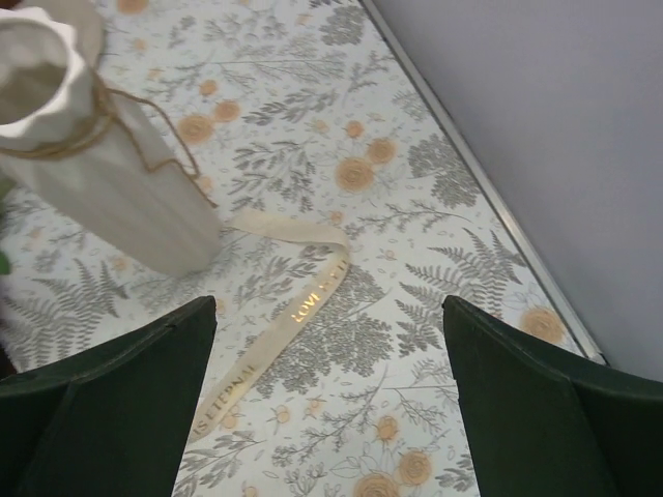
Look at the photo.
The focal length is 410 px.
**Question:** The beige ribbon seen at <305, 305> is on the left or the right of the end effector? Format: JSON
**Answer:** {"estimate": "left"}

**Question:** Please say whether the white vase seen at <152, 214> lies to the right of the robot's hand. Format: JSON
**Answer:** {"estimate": false}

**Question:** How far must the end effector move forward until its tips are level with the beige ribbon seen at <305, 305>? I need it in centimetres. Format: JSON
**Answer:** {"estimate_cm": 13.0}

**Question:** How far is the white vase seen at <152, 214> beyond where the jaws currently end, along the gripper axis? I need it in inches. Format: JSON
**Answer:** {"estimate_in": 4.4}

